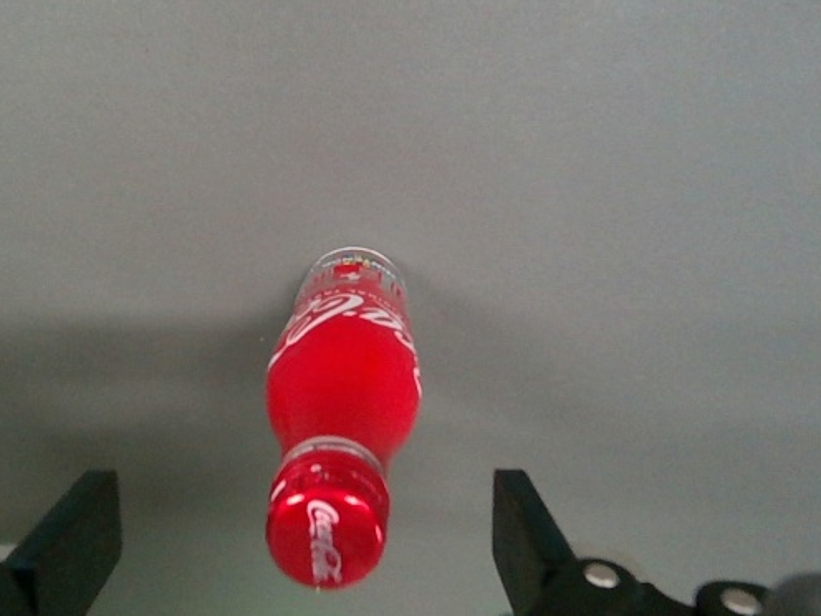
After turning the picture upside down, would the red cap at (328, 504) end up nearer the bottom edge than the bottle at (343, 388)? no
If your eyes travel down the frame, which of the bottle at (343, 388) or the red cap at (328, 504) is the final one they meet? the red cap
